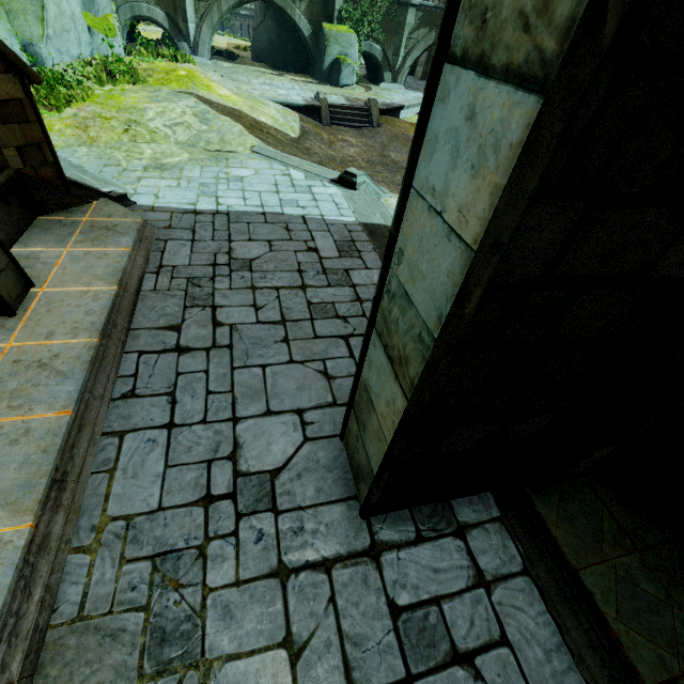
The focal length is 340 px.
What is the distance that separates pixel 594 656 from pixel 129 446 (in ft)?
15.7

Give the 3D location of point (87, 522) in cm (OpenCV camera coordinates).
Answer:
(-237, 167, 318)

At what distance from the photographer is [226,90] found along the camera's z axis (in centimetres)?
1543

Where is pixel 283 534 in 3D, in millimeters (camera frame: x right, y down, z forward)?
(-565, 1873, 3320)

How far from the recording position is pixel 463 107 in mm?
1550

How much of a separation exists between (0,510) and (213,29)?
97.1 feet

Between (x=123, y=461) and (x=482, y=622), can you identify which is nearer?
(x=482, y=622)

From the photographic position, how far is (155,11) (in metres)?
21.0

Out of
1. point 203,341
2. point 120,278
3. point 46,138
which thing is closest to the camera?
point 203,341

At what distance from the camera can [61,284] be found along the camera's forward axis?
5.01 meters

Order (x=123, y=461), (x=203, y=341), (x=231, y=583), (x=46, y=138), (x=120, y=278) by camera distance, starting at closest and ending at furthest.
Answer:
(x=231, y=583) → (x=123, y=461) → (x=203, y=341) → (x=120, y=278) → (x=46, y=138)

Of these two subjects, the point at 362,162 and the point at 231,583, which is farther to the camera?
the point at 362,162

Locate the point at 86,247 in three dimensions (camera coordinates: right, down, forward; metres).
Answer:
(-4.30, -1.59, 5.75)

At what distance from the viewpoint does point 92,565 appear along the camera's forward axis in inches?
116

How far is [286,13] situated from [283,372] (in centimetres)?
2843

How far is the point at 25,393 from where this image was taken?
3695mm

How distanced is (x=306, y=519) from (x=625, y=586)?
2.99m

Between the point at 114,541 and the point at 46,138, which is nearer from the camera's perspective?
the point at 114,541

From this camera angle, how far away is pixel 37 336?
428cm

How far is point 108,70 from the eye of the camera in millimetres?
12508

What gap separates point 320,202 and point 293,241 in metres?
2.30

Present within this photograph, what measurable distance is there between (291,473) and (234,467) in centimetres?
62

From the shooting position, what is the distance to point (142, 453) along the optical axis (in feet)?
12.1
